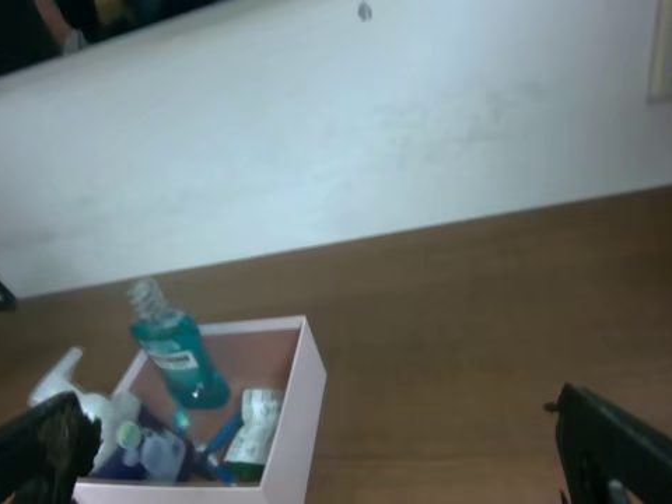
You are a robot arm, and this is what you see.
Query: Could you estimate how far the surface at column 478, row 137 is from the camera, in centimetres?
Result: It's roughly 67.9 centimetres from the lens.
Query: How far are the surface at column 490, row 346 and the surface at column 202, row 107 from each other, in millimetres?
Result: That's roughly 518 millimetres.
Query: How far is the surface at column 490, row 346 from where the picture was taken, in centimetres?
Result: Roughly 51.4 centimetres.
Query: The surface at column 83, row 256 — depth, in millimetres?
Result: The surface at column 83, row 256 sits about 834 millimetres away.
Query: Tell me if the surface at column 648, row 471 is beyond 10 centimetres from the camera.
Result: No.
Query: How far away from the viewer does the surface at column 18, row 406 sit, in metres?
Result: Maybe 0.617 metres.
